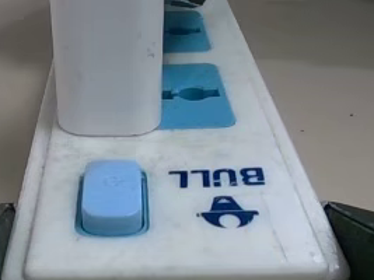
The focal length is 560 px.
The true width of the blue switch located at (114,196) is 1.2 cm.
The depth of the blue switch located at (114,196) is 9.8 cm.
